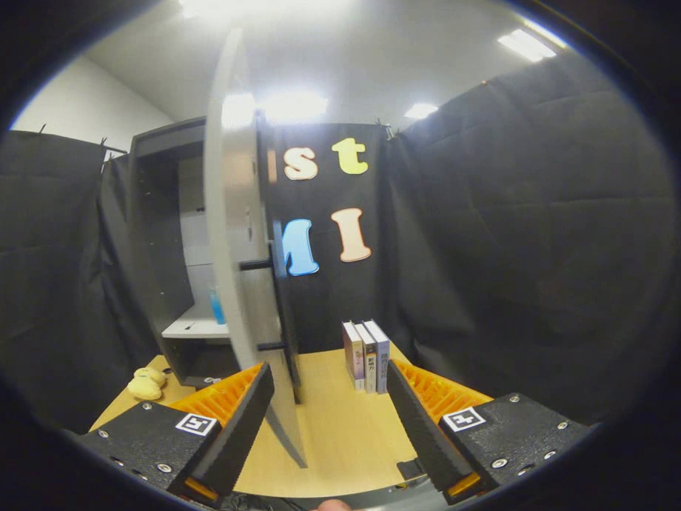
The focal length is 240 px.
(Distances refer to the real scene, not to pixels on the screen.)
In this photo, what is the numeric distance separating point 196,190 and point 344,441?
1.001m

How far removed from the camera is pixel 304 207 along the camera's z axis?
1137mm

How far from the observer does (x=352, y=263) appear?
1222 millimetres

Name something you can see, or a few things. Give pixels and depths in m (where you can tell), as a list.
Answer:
- yellow soft toy (146, 385): 0.516 m
- wooden table (334, 429): 0.488 m
- cabinet door (233, 230)
- grey cabinet (163, 230): 0.598 m
- pale shelf (196, 327): 0.565 m

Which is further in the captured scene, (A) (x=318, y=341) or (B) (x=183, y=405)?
(A) (x=318, y=341)

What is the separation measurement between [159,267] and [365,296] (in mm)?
970

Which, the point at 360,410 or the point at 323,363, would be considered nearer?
the point at 360,410

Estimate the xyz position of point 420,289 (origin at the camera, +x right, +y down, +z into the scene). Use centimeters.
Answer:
(39.4, 18.8, 114.5)

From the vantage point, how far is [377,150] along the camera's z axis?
1210 millimetres

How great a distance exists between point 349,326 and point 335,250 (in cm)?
50.9

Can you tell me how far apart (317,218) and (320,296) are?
0.445 meters

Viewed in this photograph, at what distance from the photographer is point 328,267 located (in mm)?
1194

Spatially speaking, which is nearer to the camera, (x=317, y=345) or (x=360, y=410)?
(x=360, y=410)

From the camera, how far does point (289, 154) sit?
1.087 metres

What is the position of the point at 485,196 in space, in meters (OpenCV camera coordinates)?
(0.550, -0.257, 0.776)

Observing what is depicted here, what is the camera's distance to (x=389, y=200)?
1.247m

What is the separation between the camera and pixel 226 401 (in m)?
0.090

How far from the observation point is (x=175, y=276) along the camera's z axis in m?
0.651
